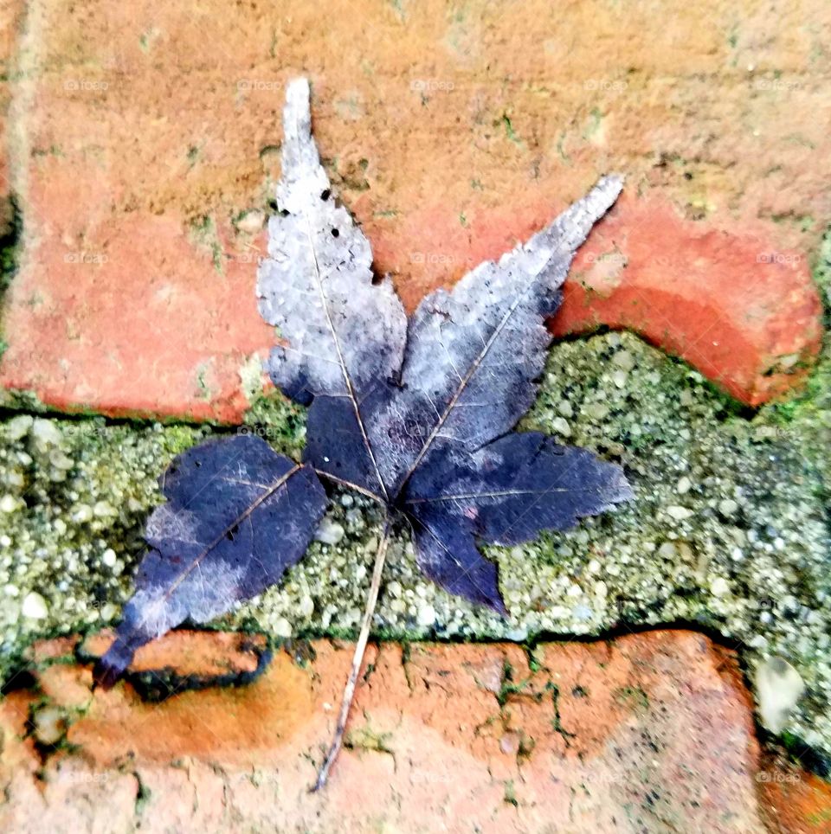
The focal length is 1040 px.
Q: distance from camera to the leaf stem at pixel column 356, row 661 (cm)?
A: 9.9 cm
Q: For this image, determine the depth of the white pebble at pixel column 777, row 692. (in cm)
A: 9.6 cm
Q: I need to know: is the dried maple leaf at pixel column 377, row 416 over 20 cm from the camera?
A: No
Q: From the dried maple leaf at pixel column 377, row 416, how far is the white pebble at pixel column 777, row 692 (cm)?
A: 4.5 cm
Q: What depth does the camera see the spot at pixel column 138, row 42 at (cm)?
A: 10.0 cm
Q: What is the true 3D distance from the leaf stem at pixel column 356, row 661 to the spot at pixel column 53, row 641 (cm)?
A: 2.9 cm
